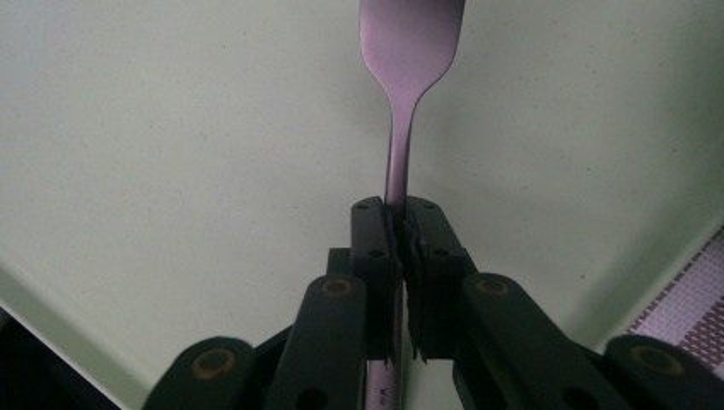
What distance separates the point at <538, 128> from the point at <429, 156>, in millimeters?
35
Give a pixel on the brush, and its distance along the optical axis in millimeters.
Not visible.
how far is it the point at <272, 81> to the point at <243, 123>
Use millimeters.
20
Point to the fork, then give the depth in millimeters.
<402, 128>, 90 mm
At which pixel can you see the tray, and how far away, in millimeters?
<173, 128>, 154 mm
